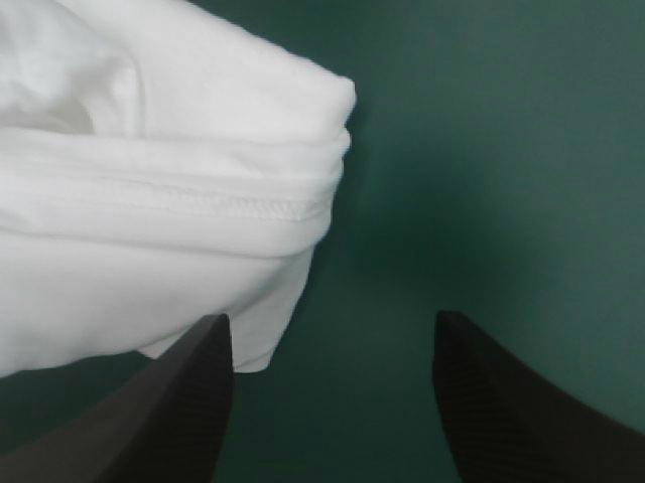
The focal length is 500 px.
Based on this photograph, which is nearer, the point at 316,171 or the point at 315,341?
the point at 316,171

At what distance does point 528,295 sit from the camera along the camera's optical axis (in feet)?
0.606

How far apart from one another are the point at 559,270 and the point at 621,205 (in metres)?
0.030

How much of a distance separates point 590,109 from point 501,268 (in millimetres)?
64

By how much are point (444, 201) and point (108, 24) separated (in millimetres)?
139

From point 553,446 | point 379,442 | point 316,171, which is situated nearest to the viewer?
point 553,446

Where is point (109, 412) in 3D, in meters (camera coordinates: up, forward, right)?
(-0.031, 0.079, -0.033)

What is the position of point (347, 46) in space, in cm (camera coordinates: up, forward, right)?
(6.6, 19.2, 1.0)

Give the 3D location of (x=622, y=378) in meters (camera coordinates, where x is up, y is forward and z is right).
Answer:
(-0.058, 0.180, 0.108)

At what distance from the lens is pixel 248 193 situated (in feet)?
0.537

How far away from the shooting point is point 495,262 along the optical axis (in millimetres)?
186

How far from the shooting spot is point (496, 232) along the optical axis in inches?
7.29

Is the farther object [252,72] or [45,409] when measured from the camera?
[45,409]

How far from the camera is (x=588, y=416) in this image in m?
0.075

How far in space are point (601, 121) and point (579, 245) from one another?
44mm

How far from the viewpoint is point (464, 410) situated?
0.099 meters

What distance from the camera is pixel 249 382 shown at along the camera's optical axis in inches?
8.41

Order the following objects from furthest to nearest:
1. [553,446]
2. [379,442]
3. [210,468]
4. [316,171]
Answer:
[379,442] > [316,171] > [210,468] > [553,446]

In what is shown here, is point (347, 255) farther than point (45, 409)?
No

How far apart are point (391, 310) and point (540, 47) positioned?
111 mm

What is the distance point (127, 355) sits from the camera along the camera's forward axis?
227 millimetres

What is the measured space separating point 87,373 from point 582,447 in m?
0.223

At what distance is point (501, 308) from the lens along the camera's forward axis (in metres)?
0.188
